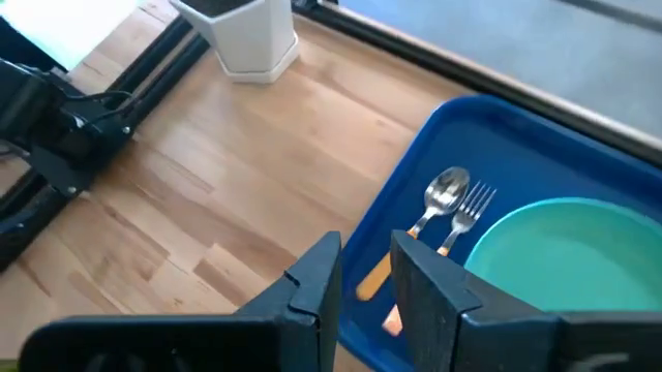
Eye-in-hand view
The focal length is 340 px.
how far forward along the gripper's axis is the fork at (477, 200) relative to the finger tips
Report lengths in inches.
11.1 inches from the fingertips.
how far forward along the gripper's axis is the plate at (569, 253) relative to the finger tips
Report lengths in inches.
9.0 inches from the fingertips.
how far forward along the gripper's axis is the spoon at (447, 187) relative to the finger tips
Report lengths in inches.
11.2 inches from the fingertips.
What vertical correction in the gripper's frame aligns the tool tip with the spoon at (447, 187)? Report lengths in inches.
It's 3.4 inches down.
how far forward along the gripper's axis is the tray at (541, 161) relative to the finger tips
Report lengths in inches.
12.1 inches from the fingertips.
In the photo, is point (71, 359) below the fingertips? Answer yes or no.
Yes.
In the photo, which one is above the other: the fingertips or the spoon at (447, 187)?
The spoon at (447, 187) appears above the fingertips in the photo.
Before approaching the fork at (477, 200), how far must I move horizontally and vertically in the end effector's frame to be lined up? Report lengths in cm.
To line the gripper up with the fork at (477, 200) in its own frame, it should move 16.0 centimetres to the right and 10.4 centimetres down.
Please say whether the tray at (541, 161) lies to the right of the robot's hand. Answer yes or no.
Yes
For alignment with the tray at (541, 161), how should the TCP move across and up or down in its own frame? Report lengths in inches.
In the tool frame, pointing the fingers straight at the tray at (541, 161) calls for a shift of 9.6 inches to the right and 2.4 inches down.
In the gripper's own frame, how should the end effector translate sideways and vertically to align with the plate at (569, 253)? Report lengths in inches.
Go 9.8 inches to the right and 5.7 inches down.
